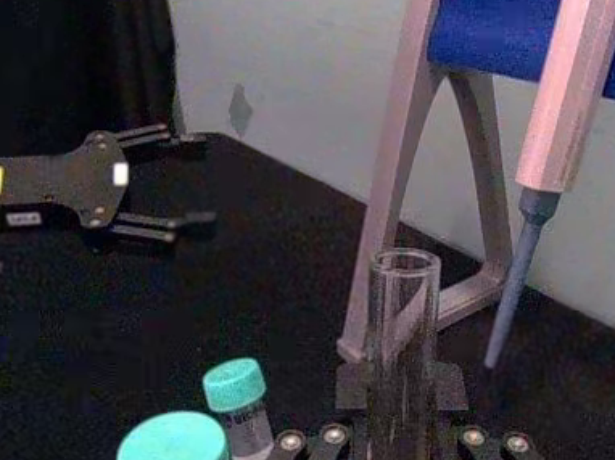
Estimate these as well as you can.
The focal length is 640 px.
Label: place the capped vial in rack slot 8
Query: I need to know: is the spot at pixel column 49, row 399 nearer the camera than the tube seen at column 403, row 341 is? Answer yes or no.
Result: No.
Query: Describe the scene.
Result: A clear, open-topped tube stands upright at the front, near two containers with teal caps, on a black surface. Behind it, a pale stand with a blue part rises beside a pipette-like tool with a grey tip. A dark robot gripper reaches in from the left, in front of a light wall and a black curtain.
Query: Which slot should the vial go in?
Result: The vial should go in rack slot 8.
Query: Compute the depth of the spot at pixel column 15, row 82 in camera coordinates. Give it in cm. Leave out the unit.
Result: 94.6
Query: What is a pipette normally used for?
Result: Transferring small amounts of liquid
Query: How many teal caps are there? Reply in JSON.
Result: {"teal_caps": 2}
